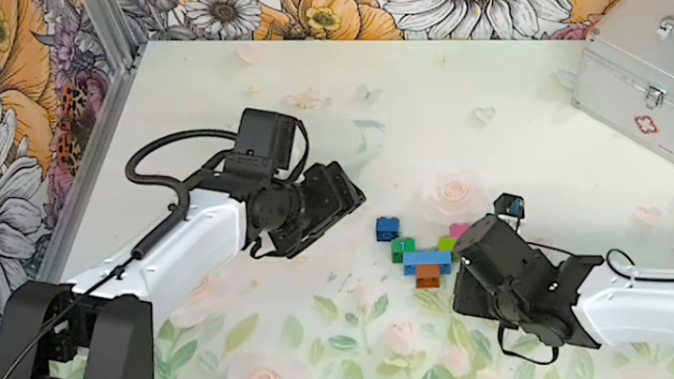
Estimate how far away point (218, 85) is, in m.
1.196
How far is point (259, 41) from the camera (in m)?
1.271
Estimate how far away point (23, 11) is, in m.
0.981
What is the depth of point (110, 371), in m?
0.453
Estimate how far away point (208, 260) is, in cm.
60.3
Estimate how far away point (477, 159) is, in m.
1.110
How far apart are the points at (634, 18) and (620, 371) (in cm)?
49.9
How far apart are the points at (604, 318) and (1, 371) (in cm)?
46.6
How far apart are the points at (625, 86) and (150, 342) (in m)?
0.758
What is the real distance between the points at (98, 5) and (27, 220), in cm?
37.6
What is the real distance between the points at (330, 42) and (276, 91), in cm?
14.8
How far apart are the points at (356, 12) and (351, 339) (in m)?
0.560
